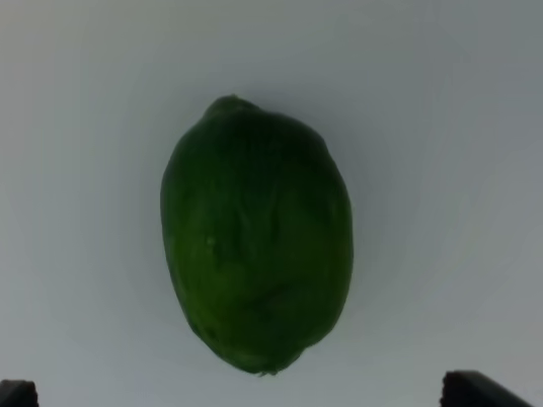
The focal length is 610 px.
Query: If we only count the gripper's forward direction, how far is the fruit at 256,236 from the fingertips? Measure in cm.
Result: 4.6 cm in the pointing direction.
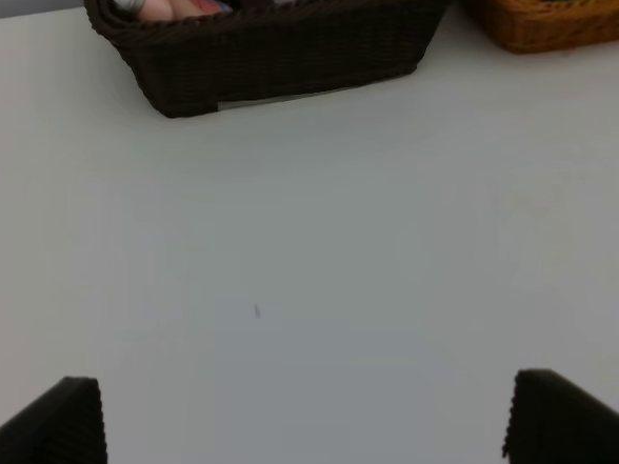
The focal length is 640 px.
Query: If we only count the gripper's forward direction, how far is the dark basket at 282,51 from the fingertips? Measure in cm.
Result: 40.7 cm in the pointing direction.
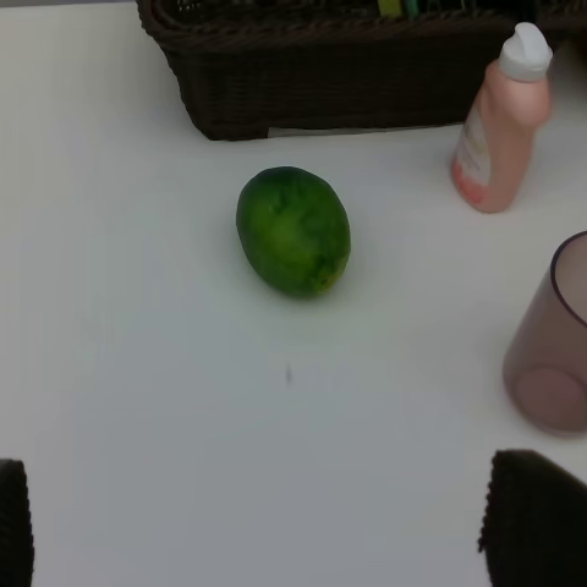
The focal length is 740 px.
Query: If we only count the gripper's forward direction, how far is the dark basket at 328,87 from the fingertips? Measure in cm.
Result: 40.8 cm in the pointing direction.
